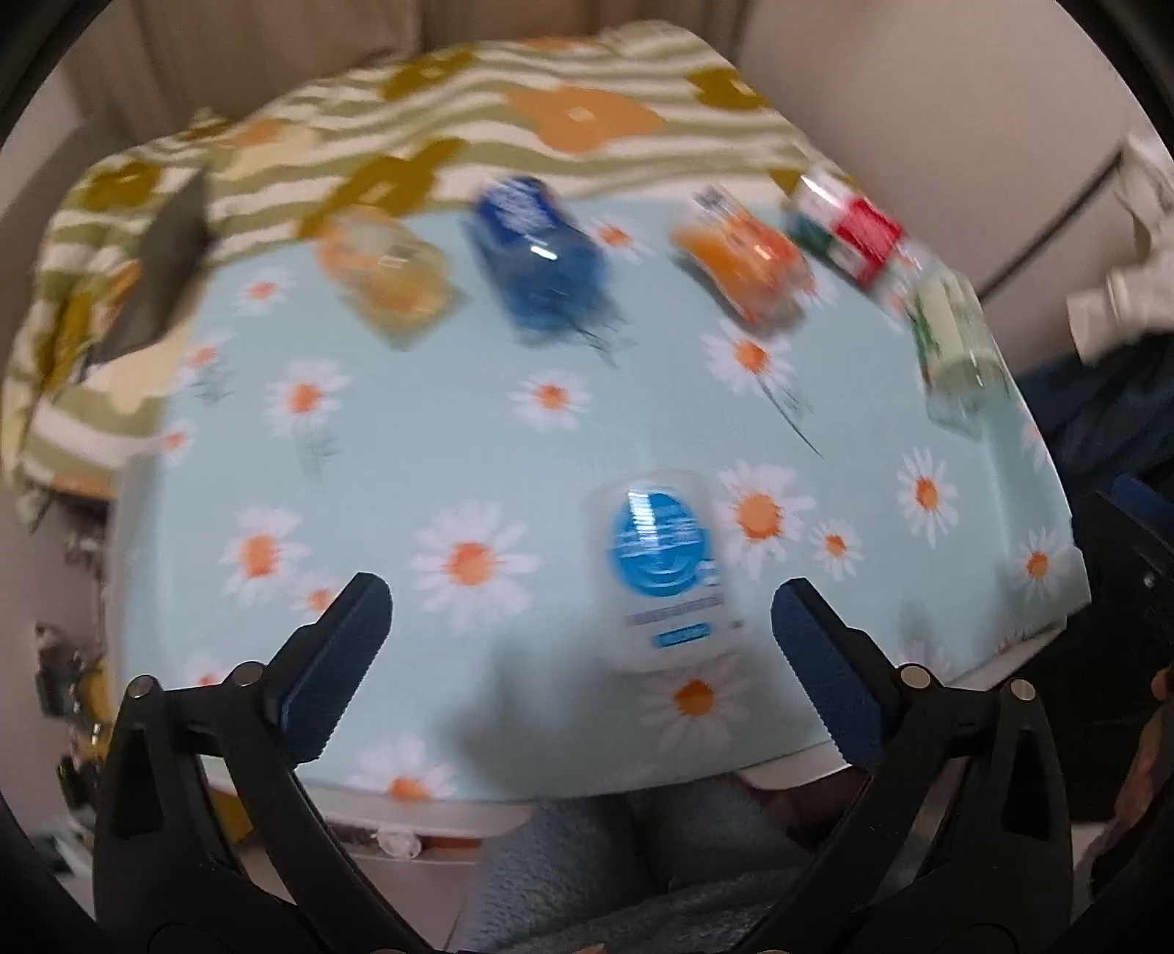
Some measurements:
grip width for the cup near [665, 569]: 5 centimetres
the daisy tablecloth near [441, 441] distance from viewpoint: 24 centimetres
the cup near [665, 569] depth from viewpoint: 16 centimetres
